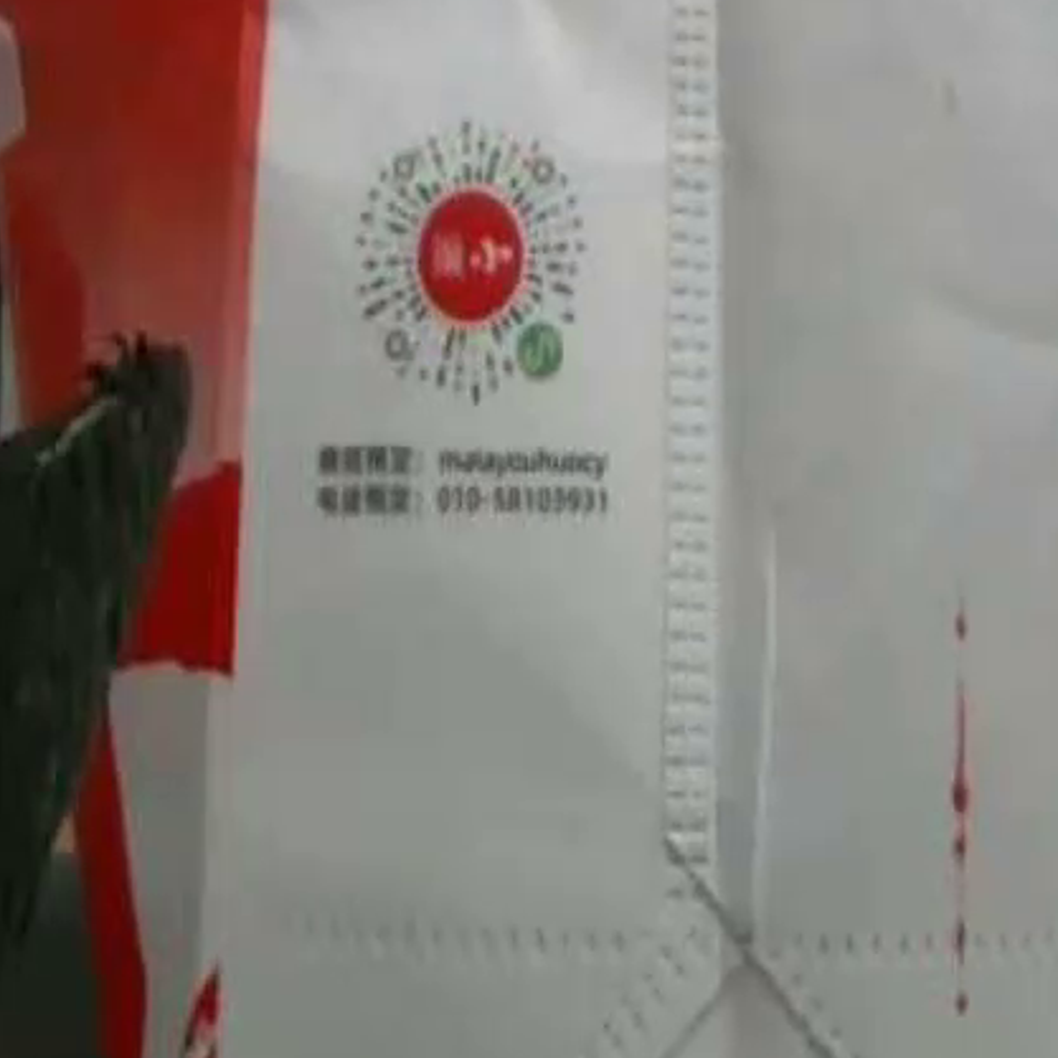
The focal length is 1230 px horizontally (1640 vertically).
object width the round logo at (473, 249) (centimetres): 2.2
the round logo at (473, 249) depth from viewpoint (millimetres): 252
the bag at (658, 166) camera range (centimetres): 25.8
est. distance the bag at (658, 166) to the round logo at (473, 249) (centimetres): 4.1
